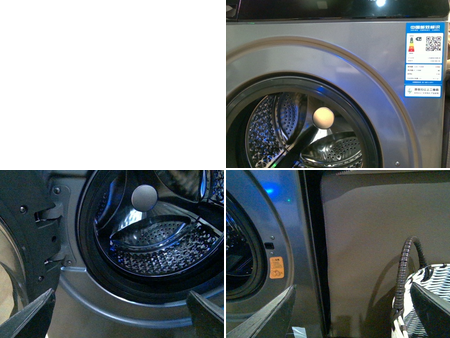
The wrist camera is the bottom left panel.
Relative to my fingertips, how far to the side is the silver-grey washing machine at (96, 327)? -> Looks like 3.1 centimetres left.
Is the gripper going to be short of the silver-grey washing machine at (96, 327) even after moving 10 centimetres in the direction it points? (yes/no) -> yes
